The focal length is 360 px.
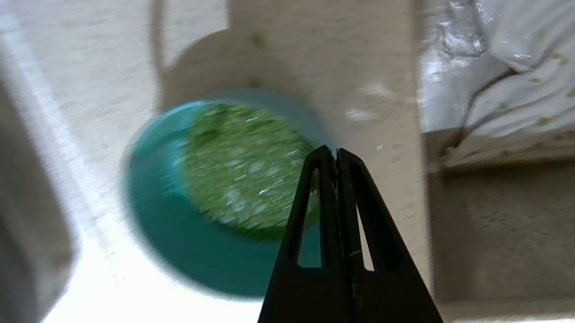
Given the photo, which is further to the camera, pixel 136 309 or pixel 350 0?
pixel 136 309

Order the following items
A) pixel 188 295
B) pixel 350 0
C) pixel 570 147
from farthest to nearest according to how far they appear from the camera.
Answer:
pixel 570 147, pixel 188 295, pixel 350 0

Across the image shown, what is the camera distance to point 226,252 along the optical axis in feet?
0.699

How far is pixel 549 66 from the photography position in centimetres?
32.0

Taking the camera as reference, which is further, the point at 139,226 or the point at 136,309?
the point at 136,309

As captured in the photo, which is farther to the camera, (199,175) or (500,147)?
(500,147)

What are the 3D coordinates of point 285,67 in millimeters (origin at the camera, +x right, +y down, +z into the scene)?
(-1, -47, 183)

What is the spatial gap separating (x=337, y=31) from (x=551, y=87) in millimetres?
269

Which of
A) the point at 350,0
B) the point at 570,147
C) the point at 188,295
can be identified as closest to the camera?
the point at 350,0

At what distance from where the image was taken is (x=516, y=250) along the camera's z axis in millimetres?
292

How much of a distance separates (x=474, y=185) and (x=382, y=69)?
261 mm

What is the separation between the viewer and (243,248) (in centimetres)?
21.6

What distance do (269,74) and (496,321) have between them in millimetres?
239

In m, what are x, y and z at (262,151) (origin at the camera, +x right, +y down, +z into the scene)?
(-0.014, -0.006, 0.210)

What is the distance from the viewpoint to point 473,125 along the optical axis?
36.7 centimetres

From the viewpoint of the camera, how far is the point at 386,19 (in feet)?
0.560

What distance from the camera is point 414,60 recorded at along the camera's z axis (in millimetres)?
178

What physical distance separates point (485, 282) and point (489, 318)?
3.1 centimetres

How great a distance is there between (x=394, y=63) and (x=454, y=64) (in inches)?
8.10

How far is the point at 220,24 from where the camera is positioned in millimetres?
182

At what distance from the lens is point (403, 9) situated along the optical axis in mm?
170

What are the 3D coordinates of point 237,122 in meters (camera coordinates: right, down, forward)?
(-0.028, -0.022, 0.206)

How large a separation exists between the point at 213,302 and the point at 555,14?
371mm
